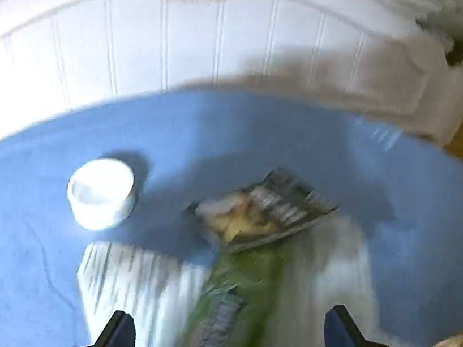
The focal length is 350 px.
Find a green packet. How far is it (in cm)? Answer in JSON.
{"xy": [217, 345], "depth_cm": 12.4}
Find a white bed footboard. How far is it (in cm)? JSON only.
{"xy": [132, 11], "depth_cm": 67.0}
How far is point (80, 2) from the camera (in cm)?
61.5
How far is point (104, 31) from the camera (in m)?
0.69
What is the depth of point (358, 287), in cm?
16.7
